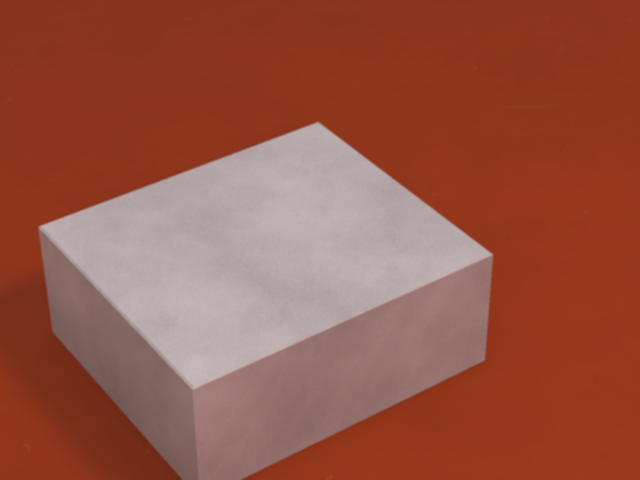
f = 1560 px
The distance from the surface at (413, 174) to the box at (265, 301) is 18 cm.
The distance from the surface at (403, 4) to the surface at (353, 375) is 35 cm.
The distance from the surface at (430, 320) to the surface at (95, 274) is 13 cm.
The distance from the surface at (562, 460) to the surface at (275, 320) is 12 cm.
